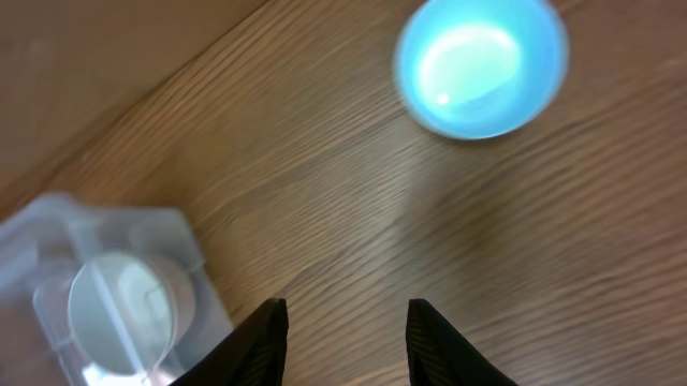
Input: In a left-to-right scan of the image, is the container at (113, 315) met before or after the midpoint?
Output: before
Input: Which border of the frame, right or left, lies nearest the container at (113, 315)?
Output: left
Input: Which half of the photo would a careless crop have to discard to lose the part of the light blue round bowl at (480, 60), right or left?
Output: right
